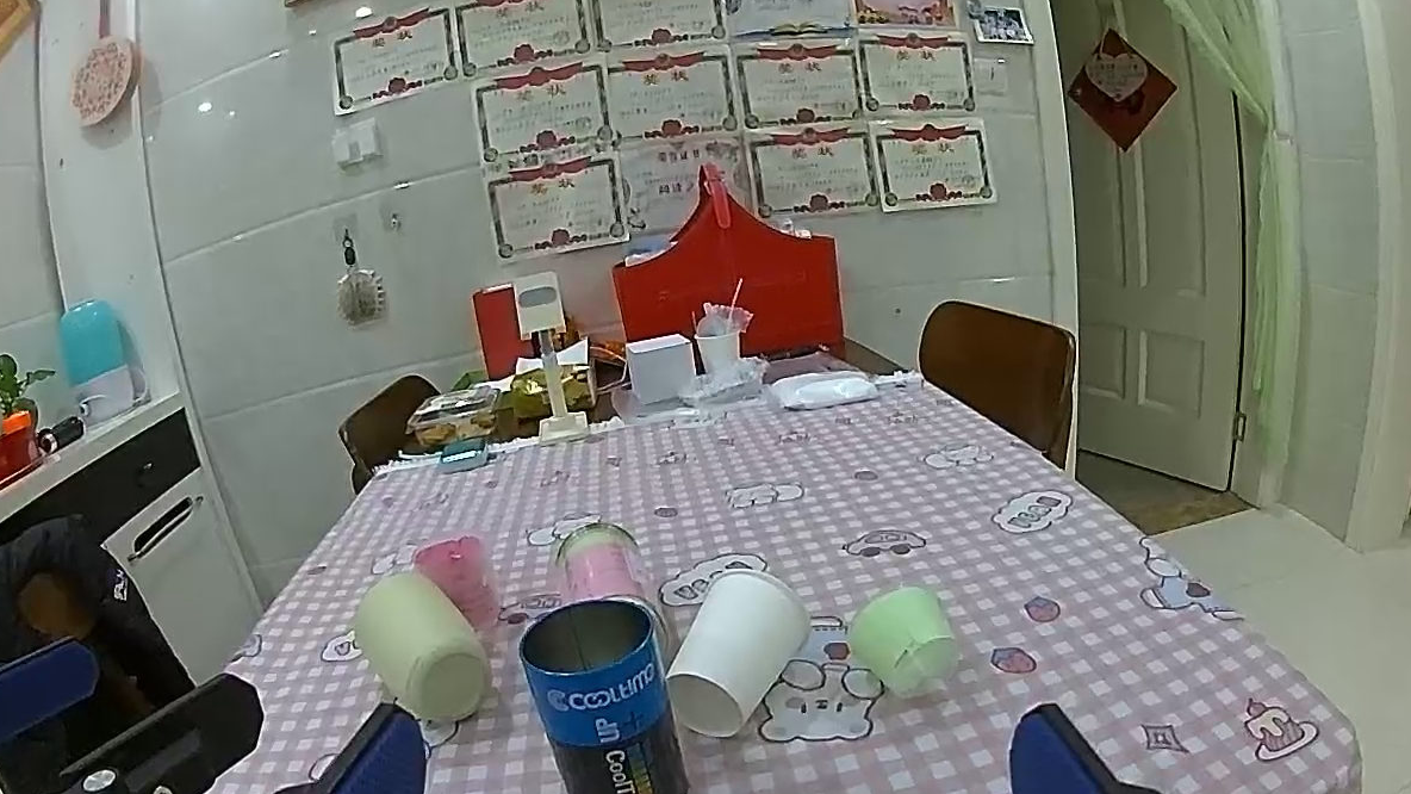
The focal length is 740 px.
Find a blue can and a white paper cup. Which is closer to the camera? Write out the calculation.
Blue can: at (601, 711), depth ≈ 32.4 cm
White paper cup: at (753, 625), depth ≈ 43.8 cm
Comparison: 32.4 < 43.8
Closer: blue can
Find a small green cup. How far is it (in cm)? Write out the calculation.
Pixel: (899, 636)
Edges: (858, 662), (948, 623)
Size in pixels = √((948 − 858)² + (662 − 623)²) = 98 px
Real size ≈ 6.0 cm
Distance from the camera = focal length × real size / size in pixels = 740 × 6.0 / 98 = 45.3 cm
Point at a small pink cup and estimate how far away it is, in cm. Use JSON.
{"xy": [455, 565], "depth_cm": 55.3}
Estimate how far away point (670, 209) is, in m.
1.451
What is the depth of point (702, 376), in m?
1.164
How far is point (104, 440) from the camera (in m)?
1.103
